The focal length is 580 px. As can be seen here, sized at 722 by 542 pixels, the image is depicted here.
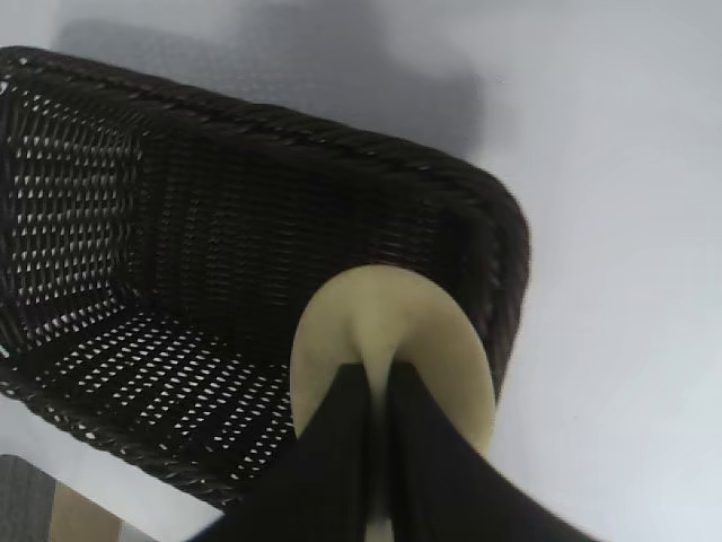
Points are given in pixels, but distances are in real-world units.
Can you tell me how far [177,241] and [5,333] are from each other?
0.361 feet

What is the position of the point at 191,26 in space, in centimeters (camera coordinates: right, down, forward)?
(-10.8, -14.4, 36.1)

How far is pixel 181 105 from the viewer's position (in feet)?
0.827

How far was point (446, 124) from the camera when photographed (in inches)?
12.43

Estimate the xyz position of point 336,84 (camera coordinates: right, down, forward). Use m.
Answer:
(-0.016, -0.100, 0.334)

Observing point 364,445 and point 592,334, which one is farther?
point 592,334

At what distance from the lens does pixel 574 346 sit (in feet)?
1.000

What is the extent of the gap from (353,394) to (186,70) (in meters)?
0.318

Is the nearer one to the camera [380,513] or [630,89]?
[380,513]

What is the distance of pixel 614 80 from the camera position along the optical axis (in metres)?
0.288

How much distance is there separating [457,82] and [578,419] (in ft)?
0.624

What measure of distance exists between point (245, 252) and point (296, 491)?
0.296 m

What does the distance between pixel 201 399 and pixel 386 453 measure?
9.94 inches

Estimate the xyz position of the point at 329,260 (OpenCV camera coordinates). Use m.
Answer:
(-0.021, 0.001, 0.342)

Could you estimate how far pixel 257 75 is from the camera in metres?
0.349

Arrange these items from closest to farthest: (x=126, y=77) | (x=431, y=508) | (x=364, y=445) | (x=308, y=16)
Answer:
(x=431, y=508) → (x=364, y=445) → (x=126, y=77) → (x=308, y=16)

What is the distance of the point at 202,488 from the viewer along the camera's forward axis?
285mm

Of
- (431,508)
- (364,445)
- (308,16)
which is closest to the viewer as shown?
(431,508)

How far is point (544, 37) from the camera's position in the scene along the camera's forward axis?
0.297 meters

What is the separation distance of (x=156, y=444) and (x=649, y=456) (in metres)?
0.254

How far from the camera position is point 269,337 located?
0.361 m

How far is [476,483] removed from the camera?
75 millimetres

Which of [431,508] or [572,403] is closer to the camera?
[431,508]
